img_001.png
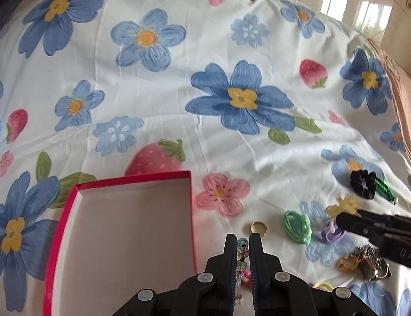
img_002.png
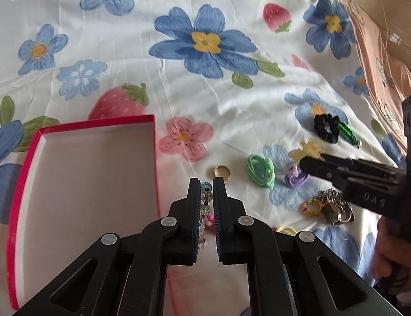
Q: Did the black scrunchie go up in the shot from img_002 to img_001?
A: no
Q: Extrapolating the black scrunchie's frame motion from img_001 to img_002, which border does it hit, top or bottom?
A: top
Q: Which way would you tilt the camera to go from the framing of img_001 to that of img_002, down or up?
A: down
